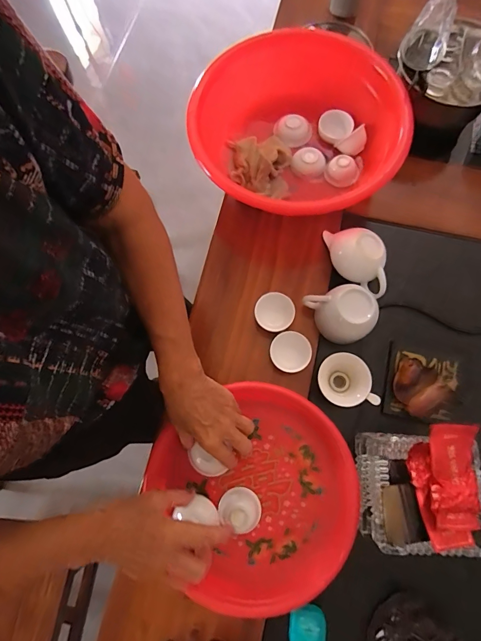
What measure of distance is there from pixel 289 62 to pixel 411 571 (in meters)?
0.740

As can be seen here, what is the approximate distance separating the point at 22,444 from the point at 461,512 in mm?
439

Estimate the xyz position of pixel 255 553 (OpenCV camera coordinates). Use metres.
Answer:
(0.019, 0.287, 0.440)

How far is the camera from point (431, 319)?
1.703 feet

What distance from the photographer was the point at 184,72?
158.9 cm

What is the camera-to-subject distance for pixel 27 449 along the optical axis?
0.275m

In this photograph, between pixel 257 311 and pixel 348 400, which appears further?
pixel 257 311

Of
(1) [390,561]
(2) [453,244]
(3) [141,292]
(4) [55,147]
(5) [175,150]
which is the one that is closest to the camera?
(4) [55,147]

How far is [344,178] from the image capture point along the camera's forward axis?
551mm

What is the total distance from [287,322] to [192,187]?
1148 mm

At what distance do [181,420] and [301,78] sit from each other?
544 mm

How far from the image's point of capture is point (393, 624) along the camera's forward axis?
0.412m

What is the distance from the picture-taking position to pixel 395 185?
25.34 inches

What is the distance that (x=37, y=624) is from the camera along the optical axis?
2.203 ft

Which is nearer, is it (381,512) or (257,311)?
(381,512)

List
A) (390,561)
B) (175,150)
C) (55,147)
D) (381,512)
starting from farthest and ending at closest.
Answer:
(175,150), (390,561), (381,512), (55,147)

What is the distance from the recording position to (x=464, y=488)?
39.5cm

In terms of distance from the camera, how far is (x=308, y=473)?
46.0 cm

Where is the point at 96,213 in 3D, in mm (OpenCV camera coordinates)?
(-123, -91, 305)

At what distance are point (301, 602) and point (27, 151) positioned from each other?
504mm

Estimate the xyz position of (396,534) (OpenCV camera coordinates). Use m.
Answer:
(0.171, 0.235, 0.393)

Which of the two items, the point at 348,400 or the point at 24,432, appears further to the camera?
the point at 348,400
